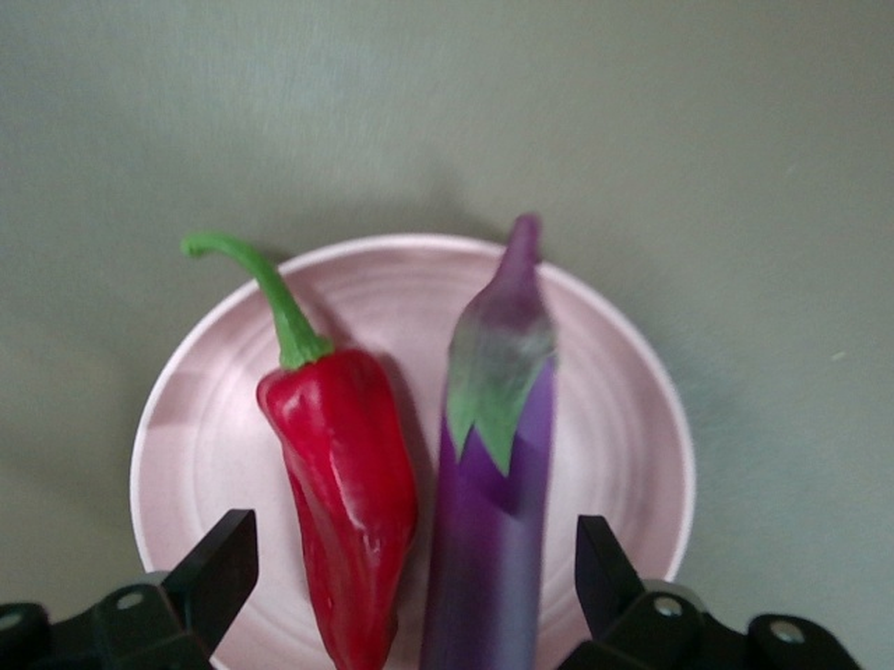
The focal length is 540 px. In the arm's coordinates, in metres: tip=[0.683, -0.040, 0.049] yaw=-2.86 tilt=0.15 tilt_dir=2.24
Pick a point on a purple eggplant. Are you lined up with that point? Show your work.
Purple eggplant: at (482, 606)
Going straight down, the gripper lands at: (417, 518)
Error right in the image ≈ 0.019 m
Error up in the image ≈ -0.017 m
Image right, in the arm's axes = (cos(yaw), sin(yaw)) = (cos(-2.86), sin(-2.86)) = (-0.961, -0.278)
Image up, in the arm's axes = (-sin(yaw), cos(yaw)) = (0.278, -0.961)
Move = error right × image right + error up × image up = 0.019 × (-0.961, -0.278) + (-0.017) × (0.278, -0.961) = (-0.023, 0.011) m
New position = tip + move = (0.683, -0.040) + (-0.023, 0.011) = (0.660, -0.029) m
Distance to move = √((-0.023)² + 0.011²) = 0.025 m
Lined up (within 0.02 m)? 0.025 ≥ 0.02, so no
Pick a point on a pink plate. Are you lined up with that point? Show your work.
Pink plate: at (389, 293)
Going straight down, the gripper lands at: (417, 518)
Error right in the image ≈ -0.008 m
Error up in the image ≈ 0.071 m
Image right, in the arm's axes = (cos(yaw), sin(yaw)) = (cos(-2.86), sin(-2.86)) = (-0.961, -0.278)
Image up, in the arm's axes = (-sin(yaw), cos(yaw)) = (0.278, -0.961)
Move = error right × image right + error up × image up = -0.008 × (-0.961, -0.278) + 0.071 × (0.278, -0.961) = (0.027, -0.066) m
New position = tip + move = (0.683, -0.040) + (0.027, -0.066) = (0.710, -0.106) m
Distance to move = √(0.027² + (-0.066)²) = 0.071 m
Lined up (within 0.02 m)? 0.071 ≥ 0.02, so no
